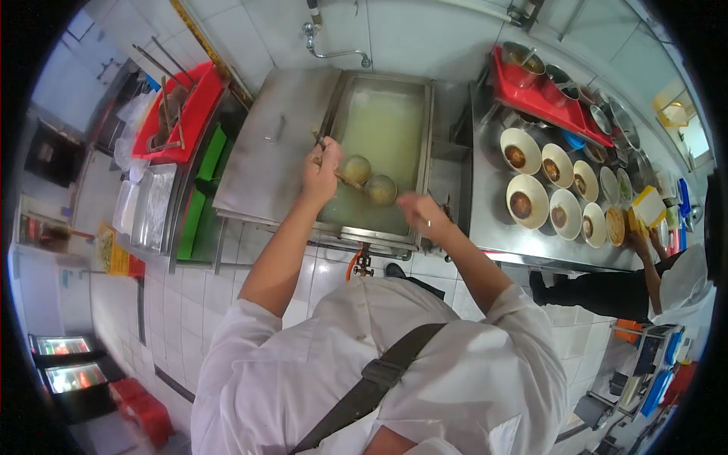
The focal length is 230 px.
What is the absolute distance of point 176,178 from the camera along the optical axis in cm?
66.7

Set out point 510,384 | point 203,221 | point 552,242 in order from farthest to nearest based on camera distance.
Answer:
1. point 203,221
2. point 552,242
3. point 510,384

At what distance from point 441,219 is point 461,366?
13.61 inches

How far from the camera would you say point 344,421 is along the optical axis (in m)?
0.14

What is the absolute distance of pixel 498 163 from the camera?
2.064ft

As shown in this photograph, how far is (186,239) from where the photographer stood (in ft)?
2.93

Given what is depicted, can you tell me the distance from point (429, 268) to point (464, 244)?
919mm

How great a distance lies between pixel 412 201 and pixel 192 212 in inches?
39.85

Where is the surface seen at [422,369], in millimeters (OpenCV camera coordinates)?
(52, 131, 181)

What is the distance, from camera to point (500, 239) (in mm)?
584

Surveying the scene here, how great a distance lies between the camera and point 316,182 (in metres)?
0.38

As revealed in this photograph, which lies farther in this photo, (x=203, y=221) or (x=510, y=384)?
(x=203, y=221)

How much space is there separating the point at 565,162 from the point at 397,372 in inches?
31.53

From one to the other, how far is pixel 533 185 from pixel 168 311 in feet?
8.27

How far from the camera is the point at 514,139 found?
1.888ft

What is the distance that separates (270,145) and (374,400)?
72.2 centimetres

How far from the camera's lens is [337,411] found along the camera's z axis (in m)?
0.15

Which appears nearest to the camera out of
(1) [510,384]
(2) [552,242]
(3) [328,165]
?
(1) [510,384]

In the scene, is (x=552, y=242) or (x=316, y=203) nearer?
(x=316, y=203)

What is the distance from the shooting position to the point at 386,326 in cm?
27.9

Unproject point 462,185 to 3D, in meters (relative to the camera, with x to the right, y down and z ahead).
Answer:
(0.329, -0.143, 0.743)

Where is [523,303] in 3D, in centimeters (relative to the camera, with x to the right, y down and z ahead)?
(26.9, 13.1, 31.7)
